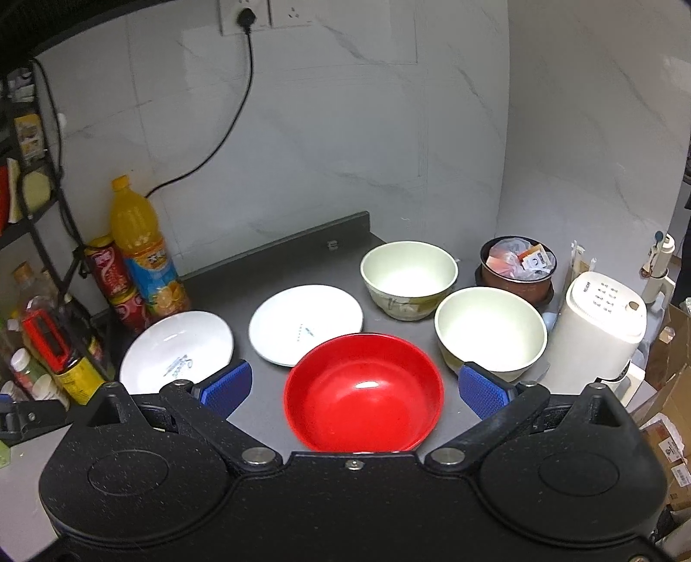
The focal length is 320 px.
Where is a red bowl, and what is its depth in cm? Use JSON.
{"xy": [364, 391], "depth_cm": 37.3}
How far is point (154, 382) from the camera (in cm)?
40.9
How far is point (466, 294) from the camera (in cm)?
42.7
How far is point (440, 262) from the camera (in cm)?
51.3
